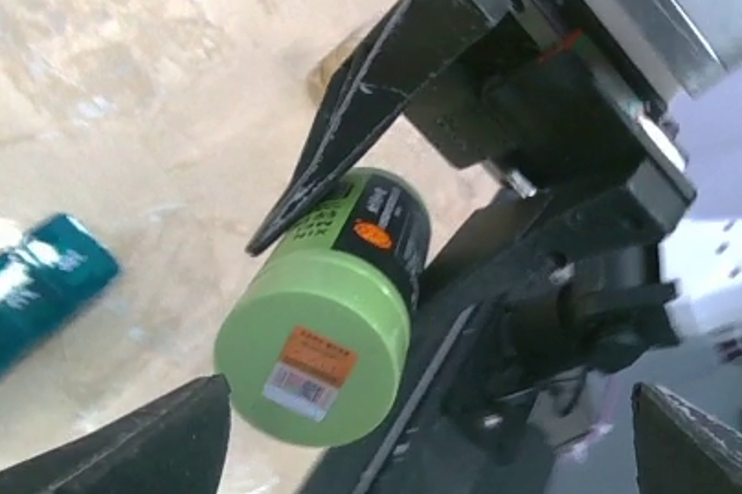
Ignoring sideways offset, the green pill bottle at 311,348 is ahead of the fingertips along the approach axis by 1.2 in.
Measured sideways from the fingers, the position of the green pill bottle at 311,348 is 1.3 in to the left.
